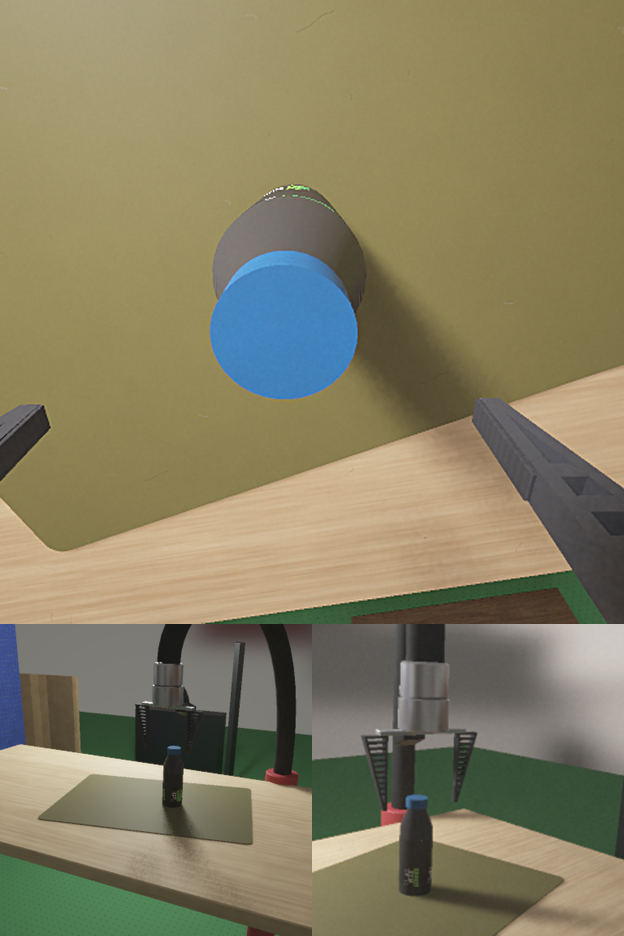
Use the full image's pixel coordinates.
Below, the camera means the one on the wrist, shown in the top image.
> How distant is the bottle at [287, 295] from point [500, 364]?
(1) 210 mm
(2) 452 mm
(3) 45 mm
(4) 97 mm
(1) 210 mm
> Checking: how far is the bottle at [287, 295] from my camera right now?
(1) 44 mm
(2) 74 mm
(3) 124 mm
(2) 74 mm
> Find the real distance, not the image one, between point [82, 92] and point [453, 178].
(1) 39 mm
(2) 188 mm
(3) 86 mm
(2) 188 mm
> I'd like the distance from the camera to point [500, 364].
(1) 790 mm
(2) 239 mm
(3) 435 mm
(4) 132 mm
(2) 239 mm
